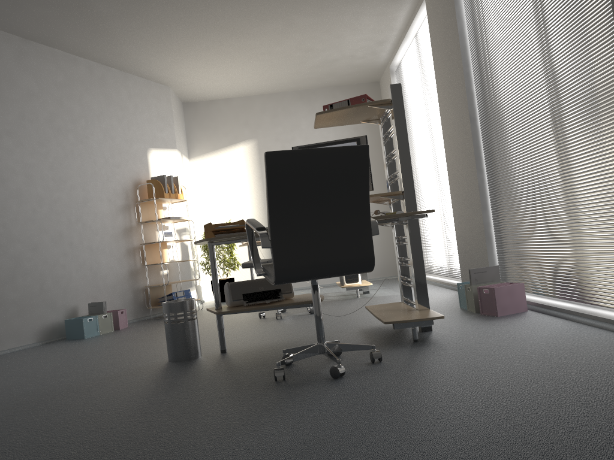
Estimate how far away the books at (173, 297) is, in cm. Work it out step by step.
Edge pixels: (158, 299), (190, 294)
Physical span ≈ 39.3 cm
Span in the image = √((190 - 158)² + (299 - 294)²) = 32 px
Focal length ≈ 530 px
Distance = focal length · physical span / span in the image = 530 · 39.3 / 32 = 650.9 cm
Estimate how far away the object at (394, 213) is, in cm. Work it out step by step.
Edge pixels: (384, 214), (403, 212)
Physical span ≈ 11.6 cm
Span in the image = √((403 - 384)² + (214 - 212)²) = 19 px
Distance = focal length · physical span / span in the image = 530 · 11.6 / 19 = 323.6 cm
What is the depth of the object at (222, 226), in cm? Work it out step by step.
Edge pixels: (204, 229), (244, 225)
Physical span ≈ 27.4 cm
Span in the image = √((244 - 204)² + (229 - 225)²) = 40 px
Distance = focal length · physical span / span in the image = 530 · 27.4 / 40 = 363.1 cm
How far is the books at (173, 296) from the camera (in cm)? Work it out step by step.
Edge pixels: (158, 299), (191, 293)
Physical span ≈ 39.1 cm
Span in the image = √((191 - 158)² + (299 - 293)²) = 34 px
Distance = focal length · physical span / span in the image = 530 · 39.1 / 34 = 609.5 cm
